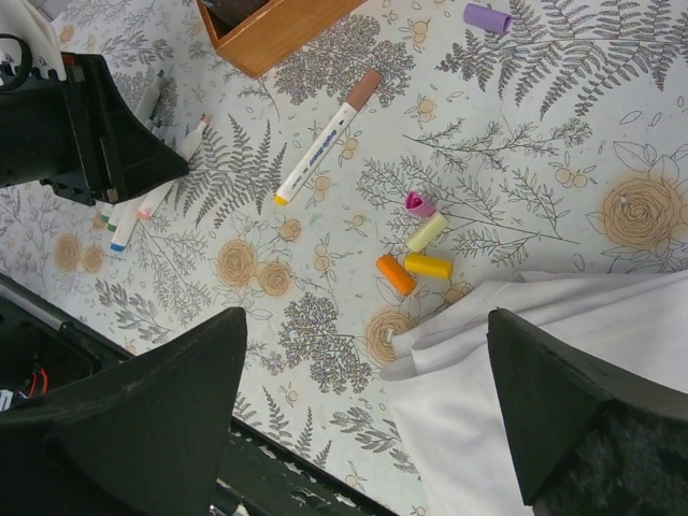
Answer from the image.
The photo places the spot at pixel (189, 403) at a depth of 10.4 cm.
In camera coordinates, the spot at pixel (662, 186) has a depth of 25.6 cm.
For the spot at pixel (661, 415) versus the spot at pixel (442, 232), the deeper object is the spot at pixel (442, 232).
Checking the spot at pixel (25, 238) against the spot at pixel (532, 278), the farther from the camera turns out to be the spot at pixel (25, 238).
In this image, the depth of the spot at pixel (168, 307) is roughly 41.5 cm.
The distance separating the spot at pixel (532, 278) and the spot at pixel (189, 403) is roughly 22.5 cm.
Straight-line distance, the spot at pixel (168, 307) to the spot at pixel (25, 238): 22.5 cm.
